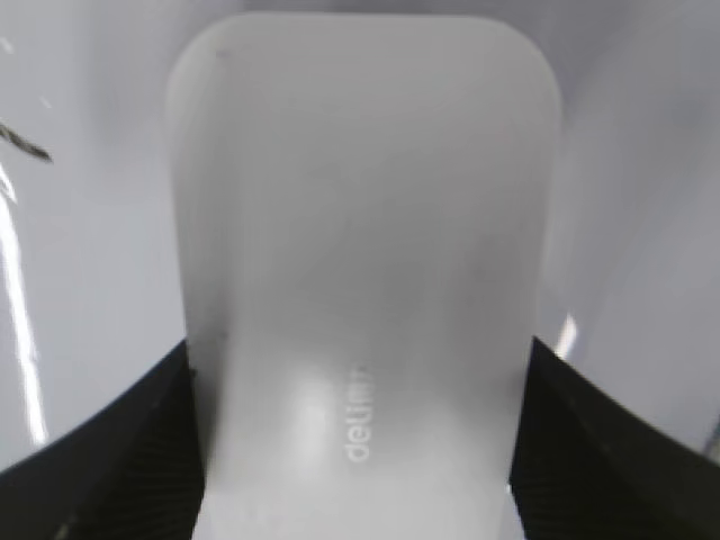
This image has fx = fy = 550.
Question: Find the depth of the black stroke located at [20, 142].
Answer: 16 centimetres.

Question: Next: the spot at pixel [587, 276] or the eraser located at [360, 225], which is closer to the camera?
Answer: The eraser located at [360, 225].

Question: i need the depth for the spot at pixel [205, 390]
Answer: 10 centimetres.

Question: Please tell me the depth of the spot at pixel [677, 469] as seen from the camera.
Answer: 7 centimetres.

Question: Estimate depth: the spot at pixel [410, 182].
Answer: 9 centimetres.

Question: What's the camera depth reading for the spot at pixel [439, 176]?
Answer: 9 centimetres.

